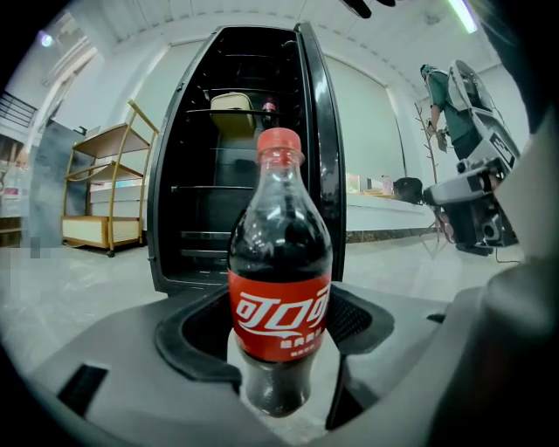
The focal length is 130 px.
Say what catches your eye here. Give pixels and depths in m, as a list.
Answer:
- fridge [219, 175]: 0.438 m
- soda bottle [279, 289]: 0.056 m

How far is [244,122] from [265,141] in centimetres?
35.6

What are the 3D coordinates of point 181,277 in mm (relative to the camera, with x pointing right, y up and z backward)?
(-225, -127, -249)

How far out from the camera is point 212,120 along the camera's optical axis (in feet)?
0.962

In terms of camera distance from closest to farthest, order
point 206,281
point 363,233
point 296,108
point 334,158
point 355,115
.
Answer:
point 334,158
point 206,281
point 296,108
point 363,233
point 355,115

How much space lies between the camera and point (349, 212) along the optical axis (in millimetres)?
923

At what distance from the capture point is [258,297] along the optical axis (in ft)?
0.189

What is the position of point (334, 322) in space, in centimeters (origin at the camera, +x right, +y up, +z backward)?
(3.4, -6.3, -6.7)

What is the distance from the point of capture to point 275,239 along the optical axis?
6.1 centimetres

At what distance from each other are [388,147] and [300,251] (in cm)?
221.2

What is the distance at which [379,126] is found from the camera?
51.18 inches

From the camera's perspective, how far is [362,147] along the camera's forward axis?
122.4 centimetres

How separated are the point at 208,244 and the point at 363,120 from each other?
2027 mm

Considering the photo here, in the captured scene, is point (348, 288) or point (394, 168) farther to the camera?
point (394, 168)

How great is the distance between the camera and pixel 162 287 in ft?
0.740

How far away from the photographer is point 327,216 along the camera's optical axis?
0.235 m

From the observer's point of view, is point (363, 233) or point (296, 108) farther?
point (363, 233)

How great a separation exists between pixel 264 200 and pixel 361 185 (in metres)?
1.532
